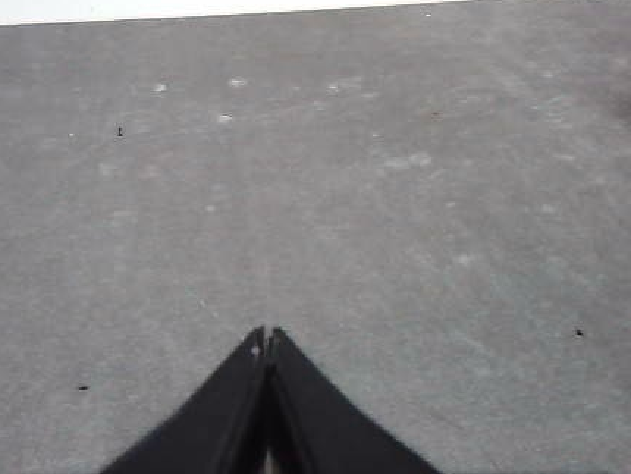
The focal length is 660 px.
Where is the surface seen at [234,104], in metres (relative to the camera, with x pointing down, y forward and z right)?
(-0.103, 0.511, -0.063)

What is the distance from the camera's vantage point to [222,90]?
53.6 cm

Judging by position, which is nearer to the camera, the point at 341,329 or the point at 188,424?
the point at 188,424

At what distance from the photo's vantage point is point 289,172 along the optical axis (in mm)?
424

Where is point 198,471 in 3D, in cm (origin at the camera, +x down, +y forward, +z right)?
(2.8, 8.0, -1.4)

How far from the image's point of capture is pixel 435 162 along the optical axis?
43.9cm

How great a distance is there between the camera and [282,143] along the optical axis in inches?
18.11

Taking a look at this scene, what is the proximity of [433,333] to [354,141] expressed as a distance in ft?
0.64

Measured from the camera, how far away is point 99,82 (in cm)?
54.4

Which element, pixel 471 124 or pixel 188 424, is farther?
pixel 471 124

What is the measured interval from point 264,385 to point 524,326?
22.6 cm

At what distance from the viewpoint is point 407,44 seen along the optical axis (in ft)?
2.06

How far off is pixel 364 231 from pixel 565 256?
104 mm

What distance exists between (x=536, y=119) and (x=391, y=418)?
30.8 cm

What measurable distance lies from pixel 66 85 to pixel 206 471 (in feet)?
1.70

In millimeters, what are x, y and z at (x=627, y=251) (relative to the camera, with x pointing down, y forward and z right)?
(7, 363, 162)

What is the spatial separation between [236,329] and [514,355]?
0.398ft

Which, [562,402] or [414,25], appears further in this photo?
[414,25]

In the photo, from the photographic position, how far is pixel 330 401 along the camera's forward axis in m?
0.10

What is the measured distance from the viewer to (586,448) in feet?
0.84

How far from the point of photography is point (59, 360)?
284 millimetres

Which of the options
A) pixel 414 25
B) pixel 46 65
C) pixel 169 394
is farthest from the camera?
pixel 414 25

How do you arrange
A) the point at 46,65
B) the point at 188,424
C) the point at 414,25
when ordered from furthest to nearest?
the point at 414,25 > the point at 46,65 > the point at 188,424
